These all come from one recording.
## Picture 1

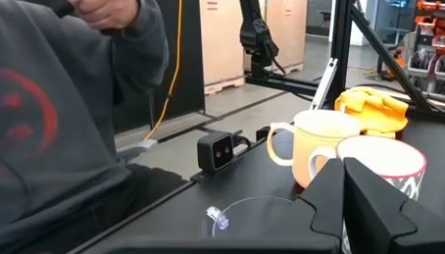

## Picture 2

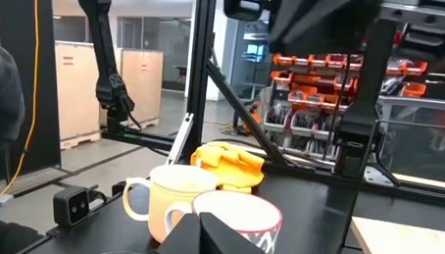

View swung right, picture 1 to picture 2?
Yes.
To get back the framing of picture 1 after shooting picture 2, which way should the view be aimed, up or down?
Down.
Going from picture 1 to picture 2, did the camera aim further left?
No.
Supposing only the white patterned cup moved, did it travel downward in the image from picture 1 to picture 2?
Yes.
